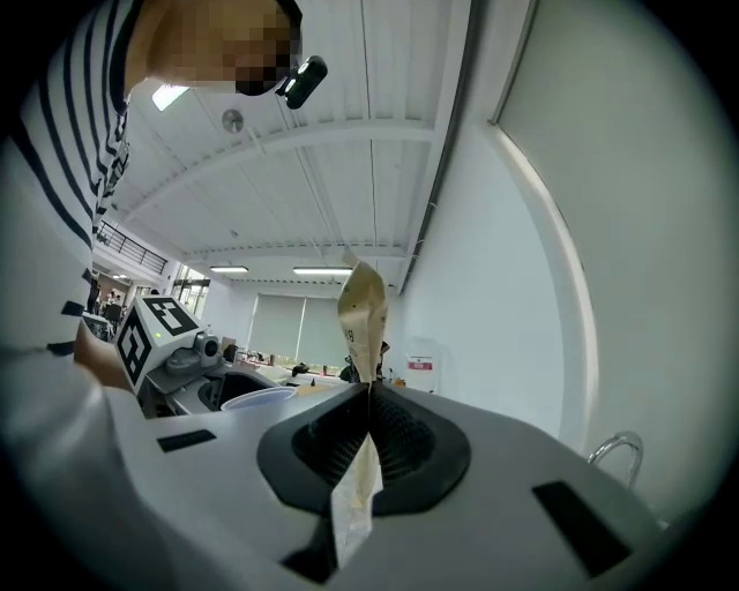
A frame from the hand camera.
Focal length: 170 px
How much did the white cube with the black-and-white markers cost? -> Can't tell from the photo
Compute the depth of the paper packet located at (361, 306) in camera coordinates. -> ~0.10 metres
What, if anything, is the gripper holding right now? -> A small beige packet
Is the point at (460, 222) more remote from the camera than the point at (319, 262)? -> no
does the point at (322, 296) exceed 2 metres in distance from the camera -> yes
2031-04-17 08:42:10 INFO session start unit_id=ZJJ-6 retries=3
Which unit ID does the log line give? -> ZJJ-6
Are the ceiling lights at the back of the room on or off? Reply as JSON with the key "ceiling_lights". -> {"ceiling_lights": "on"}
